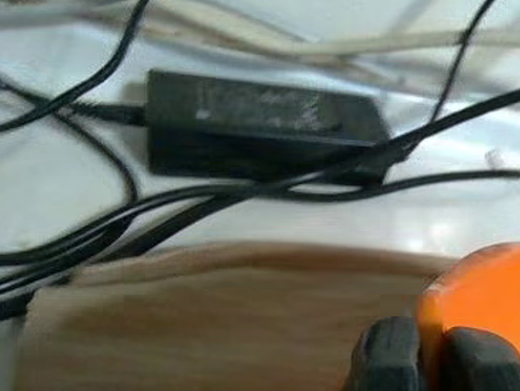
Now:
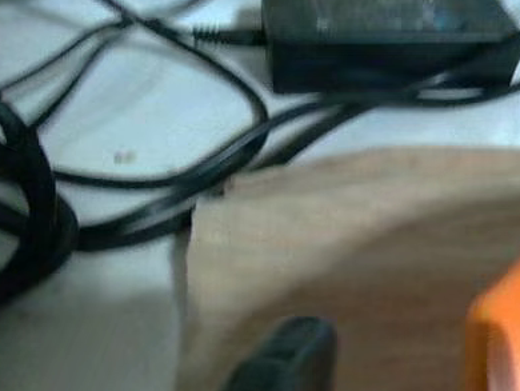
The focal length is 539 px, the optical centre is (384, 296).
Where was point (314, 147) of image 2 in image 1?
[180, 233]
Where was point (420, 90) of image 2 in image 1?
[294, 185]
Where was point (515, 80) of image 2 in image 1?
[387, 181]
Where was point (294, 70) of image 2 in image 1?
[171, 153]
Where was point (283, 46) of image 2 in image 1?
[160, 130]
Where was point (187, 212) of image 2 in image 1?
[30, 296]
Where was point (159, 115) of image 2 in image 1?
[19, 186]
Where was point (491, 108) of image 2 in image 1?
[363, 206]
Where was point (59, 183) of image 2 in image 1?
out of view
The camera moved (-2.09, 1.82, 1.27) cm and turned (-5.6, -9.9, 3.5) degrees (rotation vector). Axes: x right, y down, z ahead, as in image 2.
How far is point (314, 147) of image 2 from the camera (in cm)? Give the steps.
Same point in image 1: (180, 233)
Lens distortion: small
Without the rotation = (180, 233) rotated by (5.6, 9.9, -3.5) degrees = (274, 193)
Parallax in y = 193 − 147 = 46 px
Pixels from centre = 193 − 296 = -103 px
Depth = (focal length × move down − pixels from centre × move ahead) ÷ parallax = (539 × 1.82 − (-103) × 1.27) ÷ 46 = (980.98 − (-130.81)) ÷ 46 = 1111.79 ÷ 46 = 24.2 cm
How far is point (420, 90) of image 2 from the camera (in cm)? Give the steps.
Same point in image 1: (294, 185)
Lens distortion: small
Without the rotation = (294, 185) rotated by (5.6, 9.9, -3.5) degrees = (379, 134)
Parallax in y = 134 − 90 = 44 px
Pixels from centre = 134 − 296 = -162 px
Depth = (focal length × move down − pixels from centre × move ahead) ÷ parallax = (539 × 1.82 − (-162) × 1.27) ÷ 44 = (980.98 − (-205.74)) ÷ 44 = 1186.72 ÷ 44 = 27.0 cm
